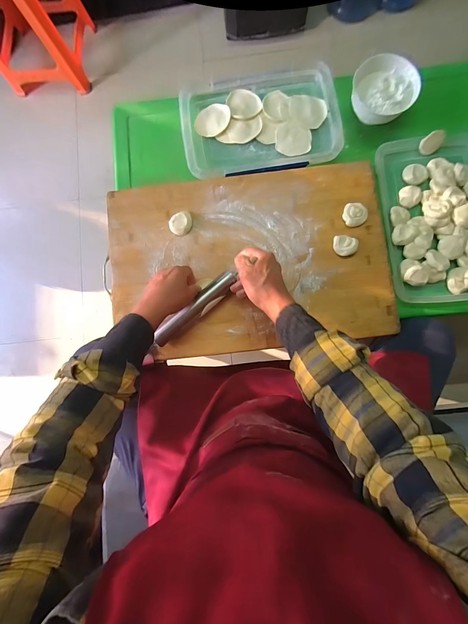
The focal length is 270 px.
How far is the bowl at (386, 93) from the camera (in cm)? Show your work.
Opposite edges: (385, 53), (385, 123)
Actual span ≈ 15.6 cm
Span in pixels = 123 - 53 = 70 px
Depth = focal length * actual span / span in pixels = 270 * 15.6 / 70 = 60.2 cm
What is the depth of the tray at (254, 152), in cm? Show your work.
Opposite edges: (182, 140), (340, 110)
Actual span ≈ 37.8 cm
Span in pixels = sqrt((340 - 182)^2 + (140 - 110)^2) = 161 px
Depth = focal length * actual span / span in pixels = 270 * 37.8 / 161 = 63.4 cm
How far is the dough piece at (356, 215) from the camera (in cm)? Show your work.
Opposite edges: (341, 215), (368, 215)
Actual span ≈ 5.6 cm
Span in pixels = 368 - 341 = 27 px
Depth = focal length * actual span / span in pixels = 270 * 5.6 / 27 = 56.0 cm
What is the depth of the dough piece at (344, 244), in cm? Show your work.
Opposite edges: (332, 245), (358, 245)
Actual span ≈ 5.5 cm
Span in pixels = 358 - 332 = 26 px
Depth = focal length * actual span / span in pixels = 270 * 5.5 / 26 = 57.1 cm
